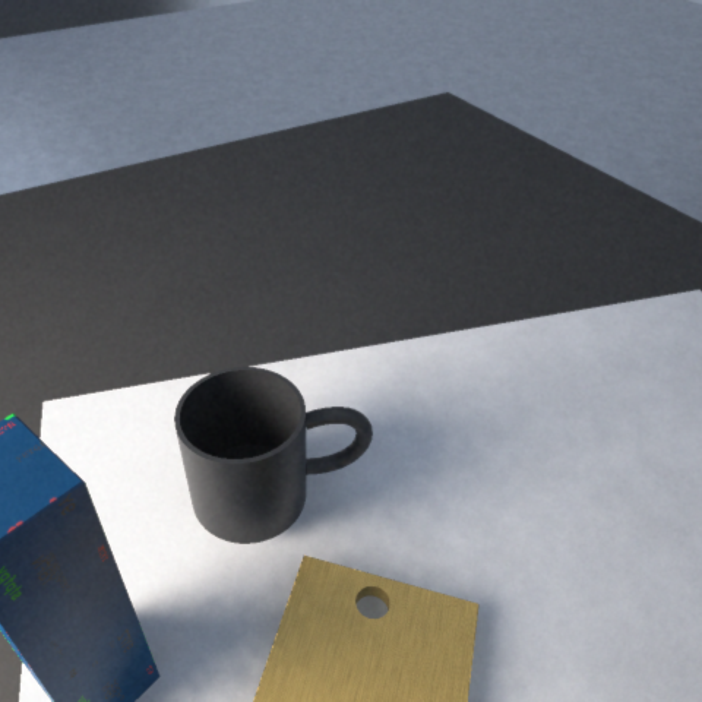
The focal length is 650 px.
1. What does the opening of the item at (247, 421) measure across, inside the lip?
6.6 centimetres
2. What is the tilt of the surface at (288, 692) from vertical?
90 deg
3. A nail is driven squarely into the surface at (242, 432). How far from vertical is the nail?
90 deg
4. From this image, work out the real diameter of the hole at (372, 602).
1.8 centimetres
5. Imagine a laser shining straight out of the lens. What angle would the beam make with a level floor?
42 deg
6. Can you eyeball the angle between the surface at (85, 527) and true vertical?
0 deg
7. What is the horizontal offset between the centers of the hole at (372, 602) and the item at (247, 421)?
10.3 centimetres
